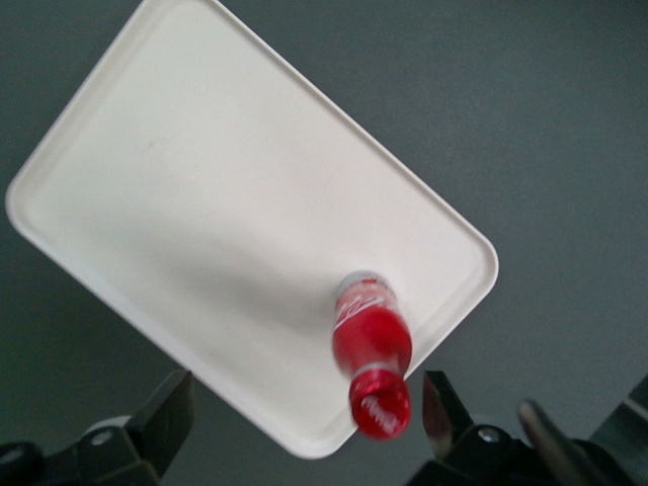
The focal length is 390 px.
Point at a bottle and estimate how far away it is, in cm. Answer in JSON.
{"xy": [372, 349], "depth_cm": 20.6}
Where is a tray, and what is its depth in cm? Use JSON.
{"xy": [203, 203], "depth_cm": 33.4}
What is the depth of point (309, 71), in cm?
31.9
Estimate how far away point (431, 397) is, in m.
0.119
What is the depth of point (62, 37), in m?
0.320
